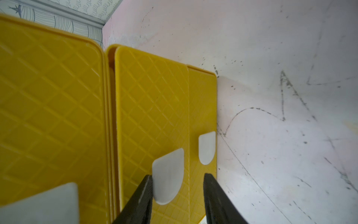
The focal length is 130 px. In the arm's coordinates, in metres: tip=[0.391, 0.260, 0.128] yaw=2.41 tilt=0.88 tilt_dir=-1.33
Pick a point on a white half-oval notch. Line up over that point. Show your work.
White half-oval notch: pixel (168, 174)
Spot straight below the gripper: (235, 148)
Error right in the picture ≈ -0.015 m
Error up in the picture ≈ -0.001 m
Picture right, in the arm's axes = (cos(yaw), sin(yaw)) = (cos(2.41), sin(2.41)) = (-0.744, 0.668)
Picture up, in the arm's axes = (-sin(yaw), cos(yaw)) = (-0.668, -0.744)
Move = error right · picture right + error up · picture up = -0.015 · (-0.744, 0.668) + (-0.001) · (-0.668, -0.744) = (0.012, -0.009) m
New position = tip + move = (0.391, 0.260) + (0.012, -0.009) = (0.403, 0.251) m
Distance to move = √(0.012² + (-0.009)²) = 0.015 m
Lined up before moving (within 0.02 m)? 0.015 < 0.02, so yes
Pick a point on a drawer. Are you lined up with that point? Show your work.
Drawer: pixel (151, 106)
Spot straight below the gripper: (235, 148)
Error right in the picture ≈ -0.019 m
Error up in the picture ≈ 0.053 m
Picture right, in the arm's axes = (cos(yaw), sin(yaw)) = (cos(2.41), sin(2.41)) = (-0.744, 0.668)
Picture up, in the arm's axes = (-sin(yaw), cos(yaw)) = (-0.668, -0.744)
Move = error right · picture right + error up · picture up = -0.019 · (-0.744, 0.668) + 0.053 · (-0.668, -0.744) = (-0.021, -0.052) m
New position = tip + move = (0.391, 0.260) + (-0.021, -0.052) = (0.370, 0.208) m
Distance to move = √((-0.021)² + (-0.052)²) = 0.056 m
Lined up (within 0.02 m)? 0.056 ≥ 0.02, so no
